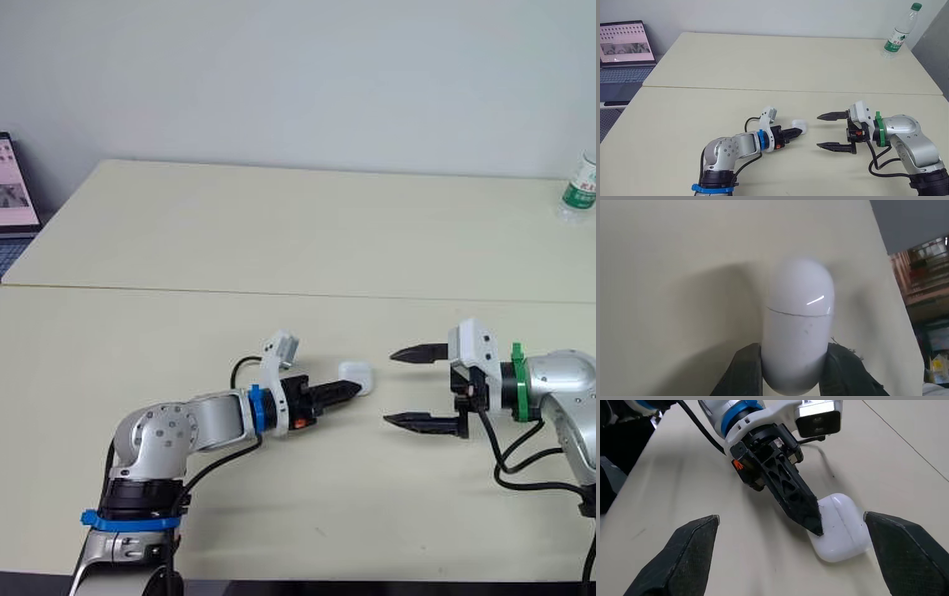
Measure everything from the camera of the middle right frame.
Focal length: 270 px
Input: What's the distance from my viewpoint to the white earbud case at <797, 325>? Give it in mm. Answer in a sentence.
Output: Relative to the camera, the white earbud case at <797, 325> sits at a depth of 76 mm.
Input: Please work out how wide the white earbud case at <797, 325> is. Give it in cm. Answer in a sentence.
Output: The real-world width of the white earbud case at <797, 325> is close to 2.1 cm.
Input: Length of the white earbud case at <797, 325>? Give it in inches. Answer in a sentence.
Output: In real life, the white earbud case at <797, 325> is about 1.7 in long.
